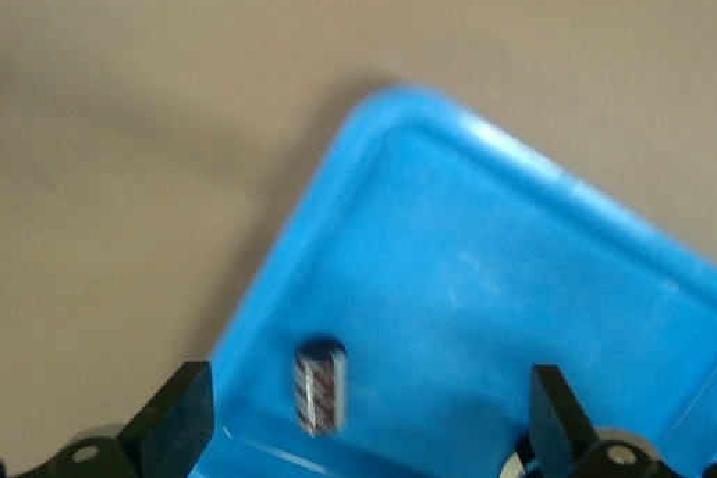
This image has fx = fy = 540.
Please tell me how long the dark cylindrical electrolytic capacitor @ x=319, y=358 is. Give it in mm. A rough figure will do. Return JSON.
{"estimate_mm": 52}
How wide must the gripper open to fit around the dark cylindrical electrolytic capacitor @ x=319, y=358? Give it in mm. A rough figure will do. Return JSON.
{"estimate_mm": 28}
